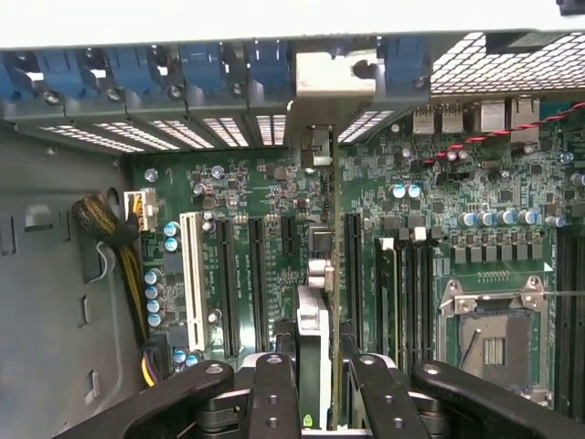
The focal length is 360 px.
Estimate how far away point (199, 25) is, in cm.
7.8
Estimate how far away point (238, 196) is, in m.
0.230
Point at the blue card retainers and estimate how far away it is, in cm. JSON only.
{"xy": [215, 69], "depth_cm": 10.8}
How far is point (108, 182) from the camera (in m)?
0.205
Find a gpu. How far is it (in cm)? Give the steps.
Position in the image: (313, 351)
Opposite edges: (298, 357), (329, 356)
Apparent size = √((329 - 298)² + (357 - 356)²) = 31 px
Real size ≈ 1.1 cm
Depth = focal length × real size / apparent size = 360 × 1.1 / 31 = 12.8 cm
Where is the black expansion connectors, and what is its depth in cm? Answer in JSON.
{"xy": [259, 283], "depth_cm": 23.2}
